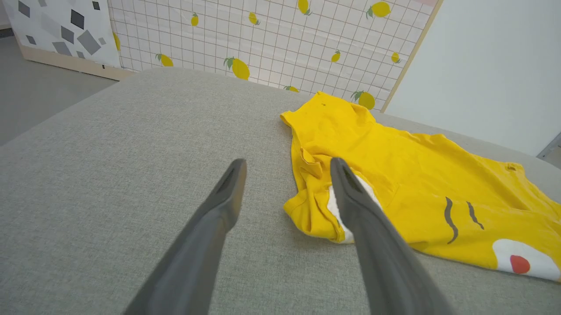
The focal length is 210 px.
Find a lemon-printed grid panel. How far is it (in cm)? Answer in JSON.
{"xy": [263, 39], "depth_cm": 85.8}
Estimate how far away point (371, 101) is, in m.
0.961
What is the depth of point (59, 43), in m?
0.945
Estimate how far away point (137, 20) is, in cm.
86.0
